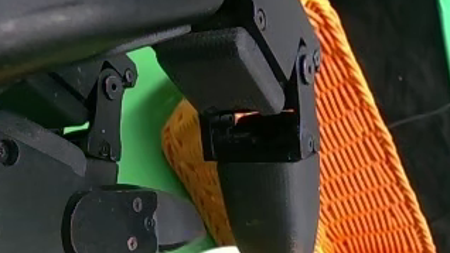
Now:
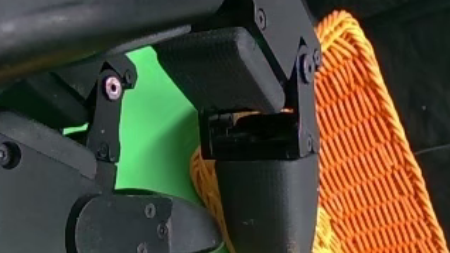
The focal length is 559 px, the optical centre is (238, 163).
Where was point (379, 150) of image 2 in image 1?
[350, 117]
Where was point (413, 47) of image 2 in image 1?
[388, 18]
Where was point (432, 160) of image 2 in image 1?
[411, 130]
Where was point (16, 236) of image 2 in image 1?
on the gripper
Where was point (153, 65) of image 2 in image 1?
hidden
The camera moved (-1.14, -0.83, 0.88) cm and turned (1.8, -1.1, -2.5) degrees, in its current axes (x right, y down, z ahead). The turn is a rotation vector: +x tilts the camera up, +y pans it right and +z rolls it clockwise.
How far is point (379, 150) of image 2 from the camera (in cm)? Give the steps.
Same point in image 1: (350, 117)
Lens distortion: small
With the camera's turn undone = (350, 117) rotated by (-1.8, 1.1, 2.5) degrees = (362, 140)
Shift in x = 362 - 379 = -17 px
Pixels from centre = 362 - 238 = 124 px
Depth = (focal length * move right - pixels from centre * move ahead) / shift = (559 * (-1.14) - 124 * 0.88) / (-17) = (-637.26 - 109.12) / (-17) = -746.38 / (-17) = 43.9 cm
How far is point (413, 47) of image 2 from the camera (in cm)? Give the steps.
Same point in image 1: (388, 18)
Lens distortion: small
With the camera's turn undone = (388, 18) rotated by (-1.8, 1.1, 2.5) degrees = (404, 43)
Shift in x = 404 - 413 = -9 px, too small to triangulate
Estimated depth ≈ 83.0 cm
